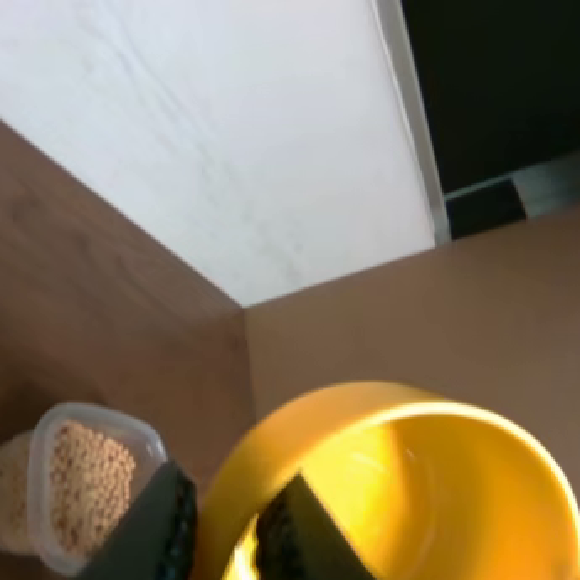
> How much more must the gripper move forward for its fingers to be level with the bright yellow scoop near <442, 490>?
~2.7cm.
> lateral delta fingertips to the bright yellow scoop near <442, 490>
Right 5.1cm.
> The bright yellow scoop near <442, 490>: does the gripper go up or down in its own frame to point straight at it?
Down.
